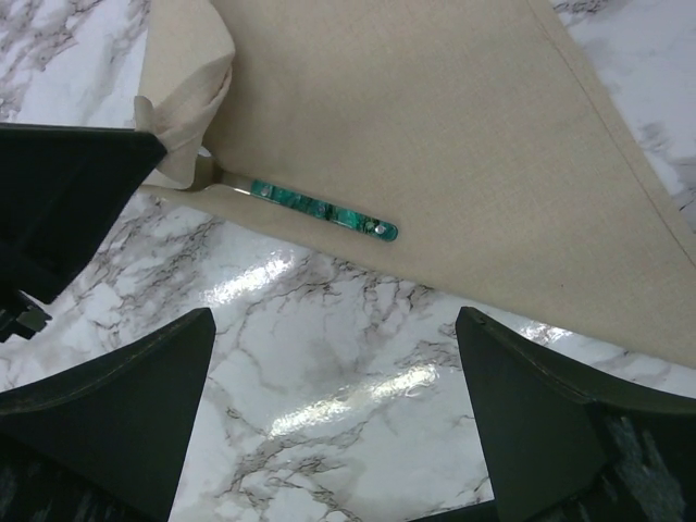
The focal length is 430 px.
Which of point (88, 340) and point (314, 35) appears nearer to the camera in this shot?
point (314, 35)

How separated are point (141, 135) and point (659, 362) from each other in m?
0.325

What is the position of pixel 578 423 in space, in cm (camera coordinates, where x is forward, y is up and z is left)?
(7.1, -2.7, -3.8)

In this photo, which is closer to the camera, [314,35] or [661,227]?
[661,227]

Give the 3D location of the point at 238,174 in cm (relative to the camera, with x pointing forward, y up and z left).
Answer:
(33.7, 7.0, 8.9)

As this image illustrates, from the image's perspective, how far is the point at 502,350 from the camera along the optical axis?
0.106 meters

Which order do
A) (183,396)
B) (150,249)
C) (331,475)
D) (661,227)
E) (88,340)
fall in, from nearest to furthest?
(183,396) → (661,227) → (331,475) → (150,249) → (88,340)

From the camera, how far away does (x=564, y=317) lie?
0.282 metres

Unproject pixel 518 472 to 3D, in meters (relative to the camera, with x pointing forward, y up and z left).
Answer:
(0.098, -0.048, -0.039)

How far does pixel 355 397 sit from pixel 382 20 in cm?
27.5

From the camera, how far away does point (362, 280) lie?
1.042ft

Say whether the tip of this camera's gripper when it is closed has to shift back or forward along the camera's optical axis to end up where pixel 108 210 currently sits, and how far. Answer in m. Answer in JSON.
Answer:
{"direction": "forward", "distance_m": 0.035}

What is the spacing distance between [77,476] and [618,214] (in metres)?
0.300

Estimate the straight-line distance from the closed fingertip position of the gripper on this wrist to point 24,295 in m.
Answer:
0.113

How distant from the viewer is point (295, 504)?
34.7 cm

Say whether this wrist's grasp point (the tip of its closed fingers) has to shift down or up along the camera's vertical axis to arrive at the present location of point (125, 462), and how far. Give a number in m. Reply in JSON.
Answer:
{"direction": "down", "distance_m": 0.024}

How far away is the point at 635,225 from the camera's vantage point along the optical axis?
0.267 m

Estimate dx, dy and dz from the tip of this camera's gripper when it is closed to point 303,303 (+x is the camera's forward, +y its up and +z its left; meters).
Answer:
(0.183, -0.012, 0.030)

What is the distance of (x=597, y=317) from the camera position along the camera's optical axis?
0.907 ft

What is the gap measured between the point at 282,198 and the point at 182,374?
0.703ft

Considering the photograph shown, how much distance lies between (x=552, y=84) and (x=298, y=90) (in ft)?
0.576

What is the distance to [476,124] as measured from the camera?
28.6cm

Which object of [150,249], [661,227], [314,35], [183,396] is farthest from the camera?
[150,249]

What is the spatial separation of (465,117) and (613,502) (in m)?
0.262

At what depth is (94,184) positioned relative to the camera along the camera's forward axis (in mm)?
178

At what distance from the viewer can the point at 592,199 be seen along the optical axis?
272 millimetres

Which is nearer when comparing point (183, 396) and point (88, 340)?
point (183, 396)
